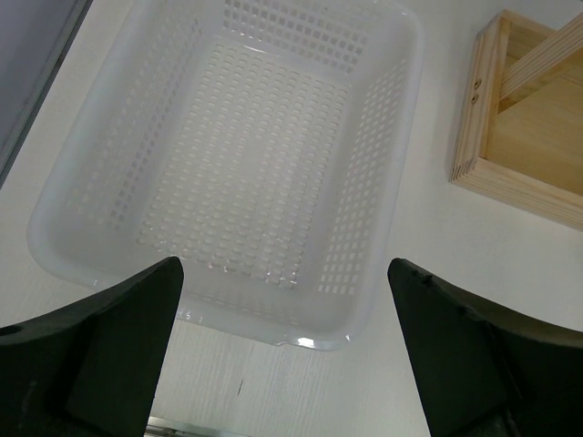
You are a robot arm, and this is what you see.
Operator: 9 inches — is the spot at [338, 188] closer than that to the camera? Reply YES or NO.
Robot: NO
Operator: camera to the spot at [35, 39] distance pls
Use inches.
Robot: I'd estimate 15 inches.
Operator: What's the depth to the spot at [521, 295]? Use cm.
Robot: 43 centimeters.
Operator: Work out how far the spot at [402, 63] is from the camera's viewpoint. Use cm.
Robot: Roughly 36 centimeters from the viewpoint.
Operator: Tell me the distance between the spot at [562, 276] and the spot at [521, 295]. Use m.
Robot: Approximately 0.07 meters.
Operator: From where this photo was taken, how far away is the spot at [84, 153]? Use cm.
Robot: Looks like 26 centimeters.
